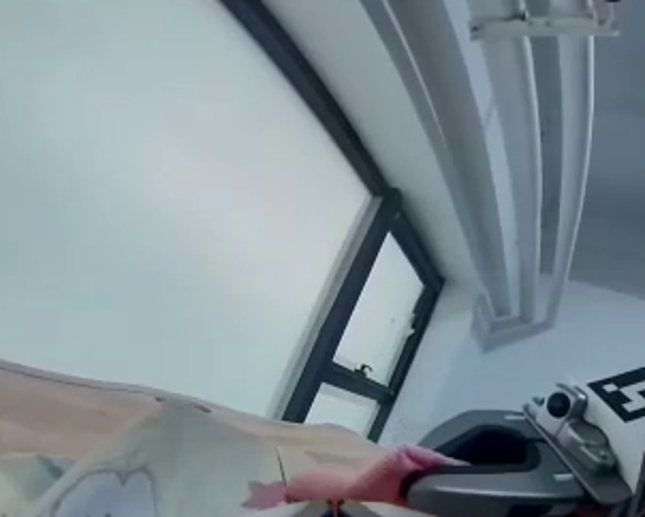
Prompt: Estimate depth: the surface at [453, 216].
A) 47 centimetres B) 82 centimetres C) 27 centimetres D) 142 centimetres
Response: D

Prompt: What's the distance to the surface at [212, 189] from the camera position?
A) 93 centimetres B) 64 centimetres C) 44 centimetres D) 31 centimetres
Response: A

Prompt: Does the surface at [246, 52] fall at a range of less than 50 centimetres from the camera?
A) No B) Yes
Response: A

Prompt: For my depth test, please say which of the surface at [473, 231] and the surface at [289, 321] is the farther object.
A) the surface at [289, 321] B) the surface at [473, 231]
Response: B

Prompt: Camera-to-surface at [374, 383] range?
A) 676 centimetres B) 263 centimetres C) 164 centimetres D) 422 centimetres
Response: C

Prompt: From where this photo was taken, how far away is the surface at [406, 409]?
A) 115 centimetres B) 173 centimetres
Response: B

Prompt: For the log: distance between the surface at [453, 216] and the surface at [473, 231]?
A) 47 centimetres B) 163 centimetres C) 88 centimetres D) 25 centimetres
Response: D

